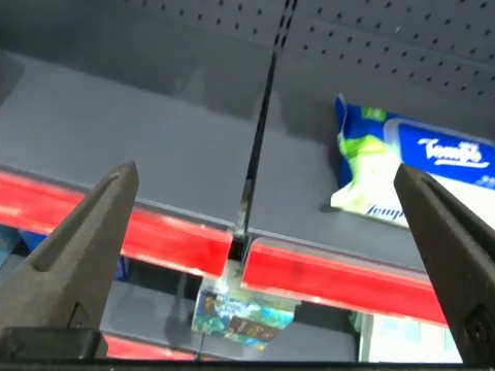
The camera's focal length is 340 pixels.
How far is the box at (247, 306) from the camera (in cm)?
47.7
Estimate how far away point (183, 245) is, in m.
0.266
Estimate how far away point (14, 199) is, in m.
0.260
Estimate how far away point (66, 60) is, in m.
0.350
